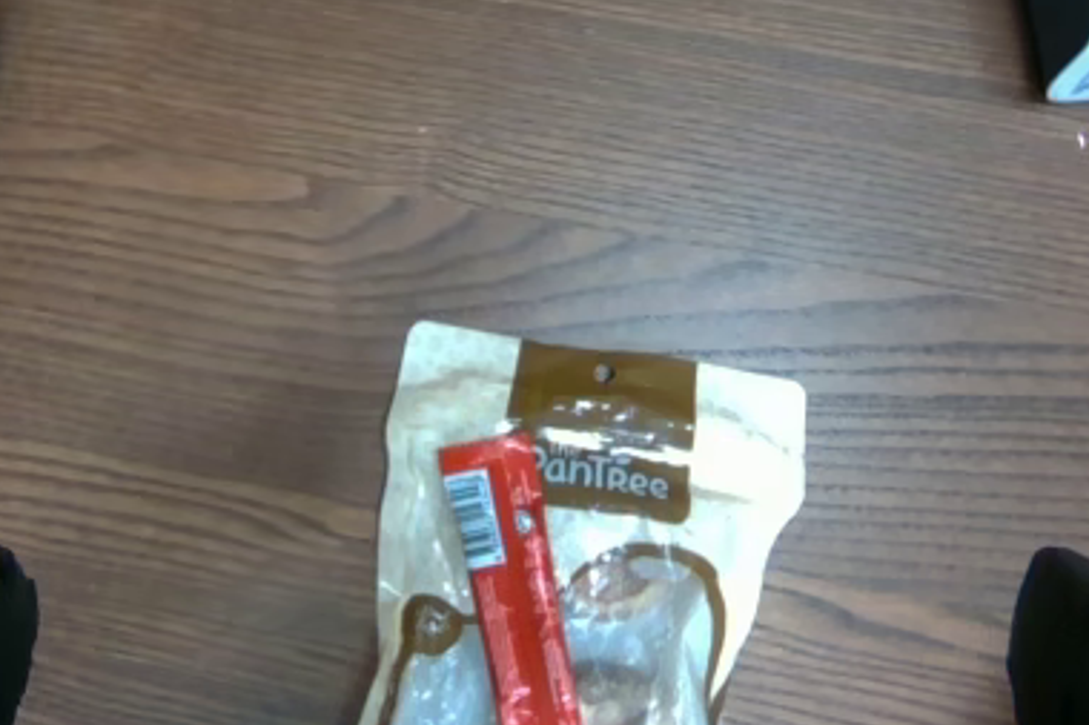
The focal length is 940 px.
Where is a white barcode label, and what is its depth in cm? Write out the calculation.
Pixel: (465, 485)
Endpoints: (465, 474), (486, 569)
Span in pixels = √((486 − 465)² + (569 − 474)²) = 97 px
Actual span ≈ 3.3 cm
Depth = focal length × actual span / span in pixels = 940 × 3.3 / 97 = 32.0 cm
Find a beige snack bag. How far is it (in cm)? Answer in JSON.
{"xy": [669, 437], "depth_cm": 34.6}
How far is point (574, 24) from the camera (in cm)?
39.2
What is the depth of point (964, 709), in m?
0.346
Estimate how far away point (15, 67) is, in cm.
38.6
